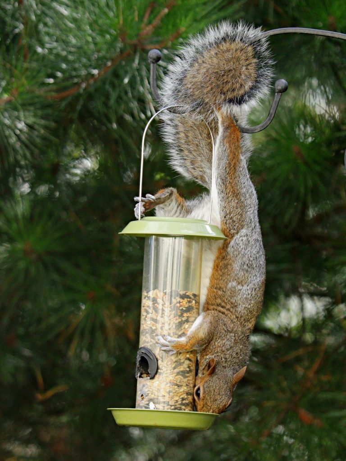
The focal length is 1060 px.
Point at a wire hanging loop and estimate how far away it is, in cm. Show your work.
Location: (142, 159)
Edge pixels: (149, 120), (211, 219)
Size in pixels = √((211 - 149)² + (219 - 120)²) = 117 px
Physical size ≈ 14.0 cm
Distance = focal length × physical size / size in pixels = 1060 × 14.0 / 117 = 126.8 cm
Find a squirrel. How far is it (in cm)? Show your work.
Location: (237, 259)
Edge pixels: (215, 26), (220, 411)
Size in pixels = √((220 - 215)² + (411 - 26)²) = 385 px
Physical size ≈ 45.5 cm
Distance = focal length × physical size / size in pixels = 1060 × 45.5 / 385 = 125.3 cm
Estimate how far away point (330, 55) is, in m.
1.516
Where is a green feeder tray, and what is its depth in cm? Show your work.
Location: (162, 418)
Edge pixels: (113, 415), (212, 422)
Size in pixels = √((212 - 113)² + (422 - 415)²) = 99 px
Physical size ≈ 10.5 cm
Distance = focal length × physical size / size in pixels = 1060 × 10.5 / 99 = 112.4 cm
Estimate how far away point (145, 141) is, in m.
1.600
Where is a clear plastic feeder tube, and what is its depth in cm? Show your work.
Location: (169, 318)
Edge pixels: (165, 408), (173, 237)
Size in pixels = √((173 - 165)² + (408 - 237)²) = 171 px
Physical size ≈ 19.9 cm
Distance = focal length × physical size / size in pixels = 1060 × 19.9 / 171 = 123.4 cm
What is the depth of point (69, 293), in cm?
155.2
